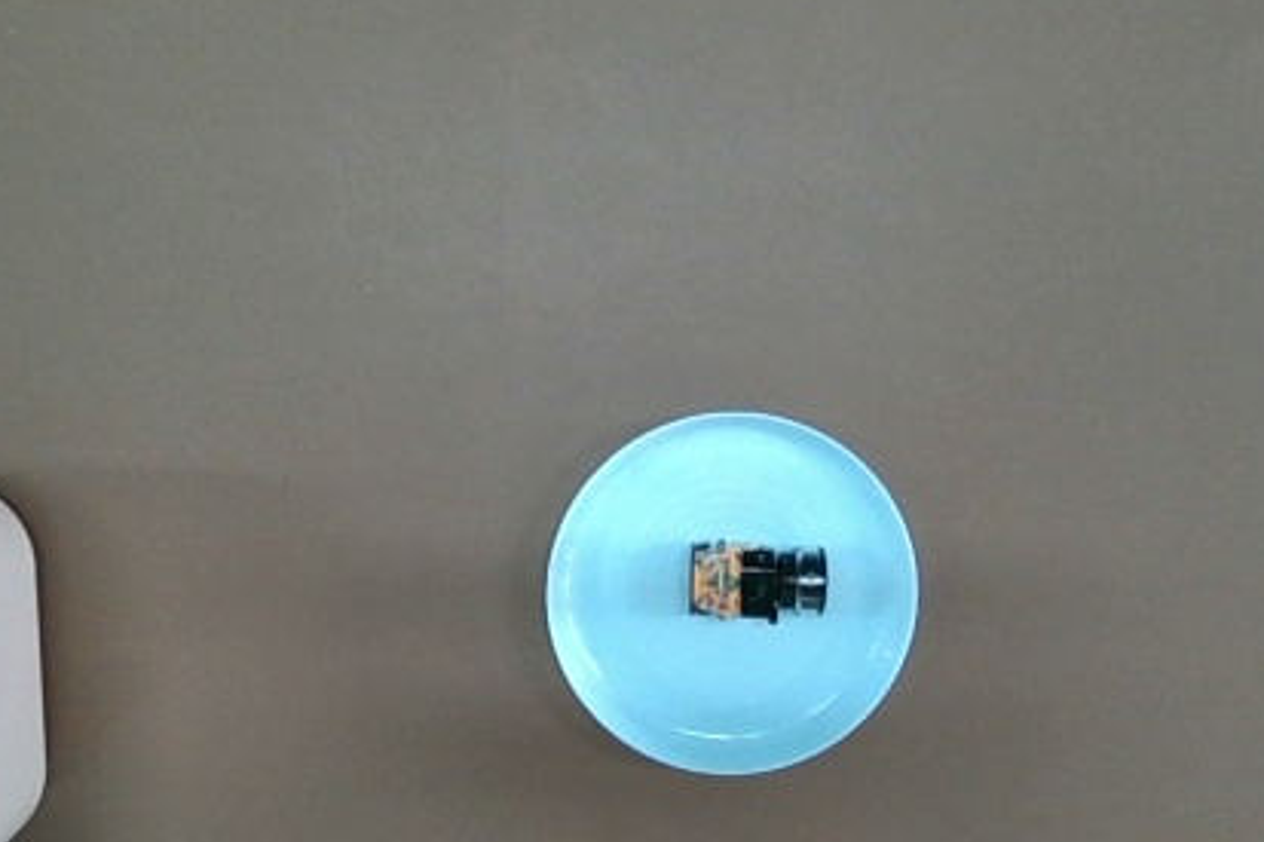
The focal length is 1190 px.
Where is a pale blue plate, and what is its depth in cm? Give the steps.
Position in the image: (708, 693)
Edges: (549, 593), (919, 593)
Apparent size = 919 - 549 = 370 px
Physical size ≈ 18.4 cm
Depth = focal length * physical size / apparent size = 1190 * 18.4 / 370 = 59.2 cm
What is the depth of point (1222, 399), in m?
0.59
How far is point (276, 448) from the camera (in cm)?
60.0
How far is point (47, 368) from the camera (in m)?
0.59
